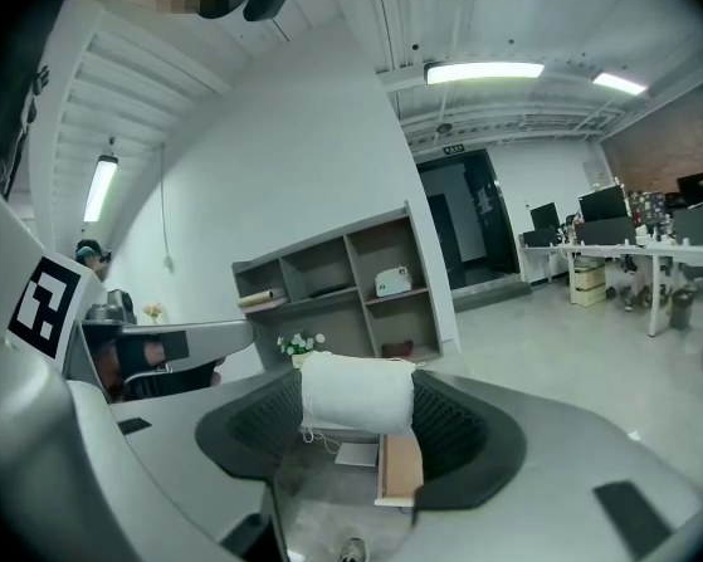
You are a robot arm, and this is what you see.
distance the surface at 501,289 and the small white pouch near 357,390
Report lengths in meters.
3.43
The small white pouch near 357,390 — depth in meters?
0.09
closer one? the surface at 535,286 / the surface at 307,379
surface at 307,379
In the actual world, the surface at 307,379 is how far from the surface at 468,308 in meters?
3.23
How far back from the lens is the surface at 496,254 in meters?
3.00
What's the depth to the surface at 288,274 in meters?
0.80
